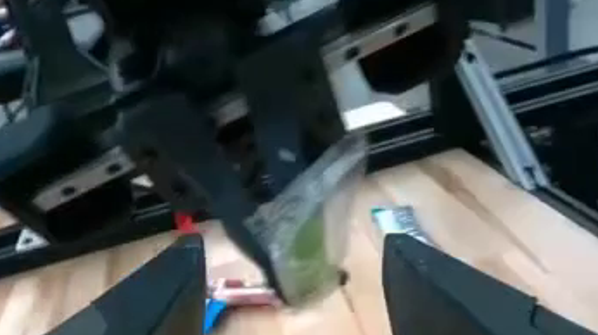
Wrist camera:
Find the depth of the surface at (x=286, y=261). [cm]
16.3cm
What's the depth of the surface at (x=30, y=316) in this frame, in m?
0.439m
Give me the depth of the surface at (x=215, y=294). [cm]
40.8cm
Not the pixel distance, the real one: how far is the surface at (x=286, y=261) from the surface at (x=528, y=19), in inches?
153.0in
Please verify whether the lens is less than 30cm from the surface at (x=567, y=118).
No
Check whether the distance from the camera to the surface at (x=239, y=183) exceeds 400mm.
No
